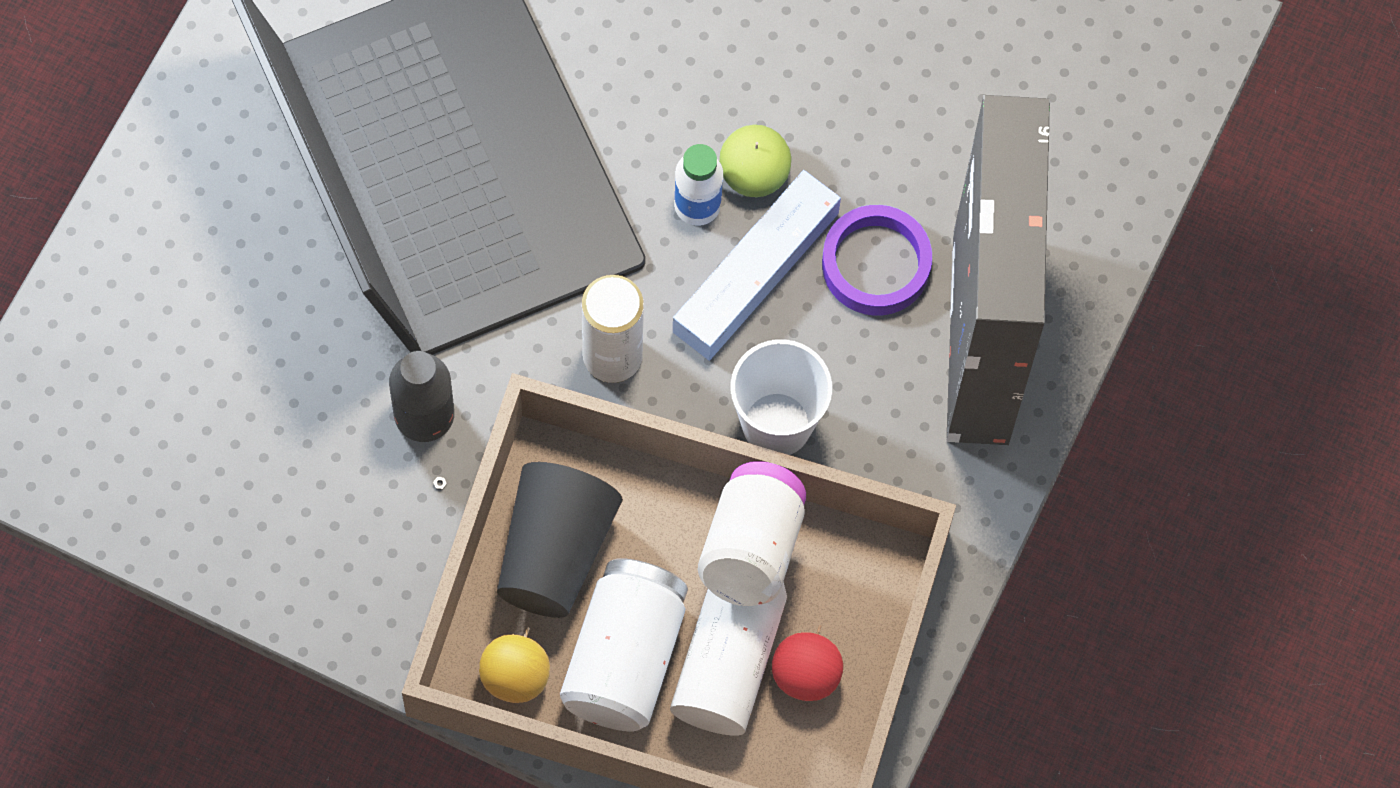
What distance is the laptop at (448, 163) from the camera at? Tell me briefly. 3.55 metres.
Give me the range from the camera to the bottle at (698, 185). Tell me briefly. Its depth is about 3.47 metres.
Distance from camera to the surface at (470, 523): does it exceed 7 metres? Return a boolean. False
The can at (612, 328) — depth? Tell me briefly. Roughly 3.37 metres from the viewpoint.
